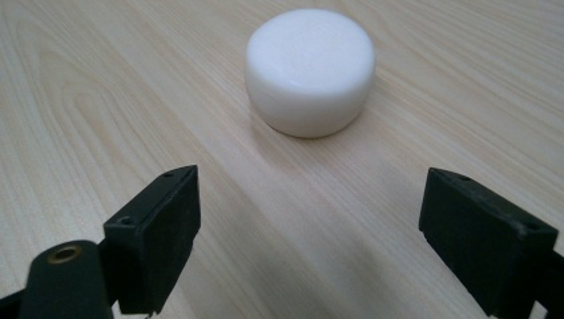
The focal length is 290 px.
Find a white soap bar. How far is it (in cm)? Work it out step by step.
Pixel: (310, 49)
Opposite edges: (246, 73), (373, 73)
Size in pixels = 373 - 246 = 127 px
True size ≈ 5.9 cm
Distance = focal length × true size / size in pixels = 290 × 5.9 / 127 = 13.5 cm
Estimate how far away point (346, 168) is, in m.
0.147
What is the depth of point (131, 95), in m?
0.171
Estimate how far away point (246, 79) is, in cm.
14.2
